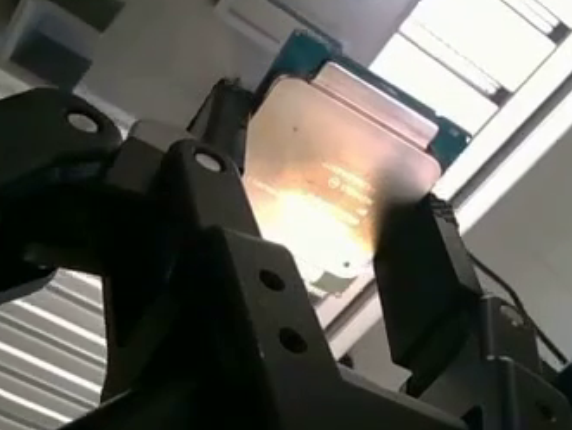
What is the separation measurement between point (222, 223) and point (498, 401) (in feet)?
0.144

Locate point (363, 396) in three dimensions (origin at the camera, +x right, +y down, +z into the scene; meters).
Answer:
(0.010, 0.022, 0.084)

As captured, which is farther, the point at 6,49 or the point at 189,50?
the point at 189,50

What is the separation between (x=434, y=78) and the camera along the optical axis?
0.328 meters

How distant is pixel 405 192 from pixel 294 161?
2.4cm

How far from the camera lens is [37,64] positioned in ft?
0.952

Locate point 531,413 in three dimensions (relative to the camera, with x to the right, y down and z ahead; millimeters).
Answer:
(32, 26, 88)

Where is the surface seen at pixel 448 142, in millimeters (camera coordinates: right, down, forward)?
(34, -15, 142)

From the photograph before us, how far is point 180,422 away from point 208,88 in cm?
26.6

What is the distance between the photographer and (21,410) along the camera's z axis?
0.462 m

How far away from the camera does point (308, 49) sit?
13.3 centimetres

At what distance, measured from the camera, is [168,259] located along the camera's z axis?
0.095 meters

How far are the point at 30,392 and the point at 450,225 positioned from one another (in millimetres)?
390

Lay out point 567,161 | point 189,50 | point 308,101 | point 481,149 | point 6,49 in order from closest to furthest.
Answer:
point 308,101
point 6,49
point 189,50
point 481,149
point 567,161

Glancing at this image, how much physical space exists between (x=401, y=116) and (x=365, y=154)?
11mm

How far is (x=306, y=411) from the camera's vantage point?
69 mm

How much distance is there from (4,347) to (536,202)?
1121 mm

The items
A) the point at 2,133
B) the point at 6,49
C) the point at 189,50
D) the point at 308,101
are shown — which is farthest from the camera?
the point at 189,50

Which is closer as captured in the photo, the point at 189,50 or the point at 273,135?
the point at 273,135

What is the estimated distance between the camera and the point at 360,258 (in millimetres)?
151

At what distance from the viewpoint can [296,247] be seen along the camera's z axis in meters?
0.152

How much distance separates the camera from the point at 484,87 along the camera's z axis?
1.085 ft

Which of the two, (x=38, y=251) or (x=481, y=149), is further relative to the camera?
(x=481, y=149)
